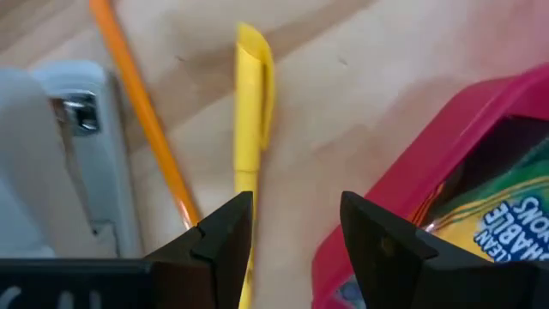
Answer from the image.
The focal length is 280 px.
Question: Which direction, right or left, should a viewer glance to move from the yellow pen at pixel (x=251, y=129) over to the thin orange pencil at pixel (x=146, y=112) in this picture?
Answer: Left

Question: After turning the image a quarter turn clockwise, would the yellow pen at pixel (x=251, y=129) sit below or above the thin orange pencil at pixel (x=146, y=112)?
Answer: Below

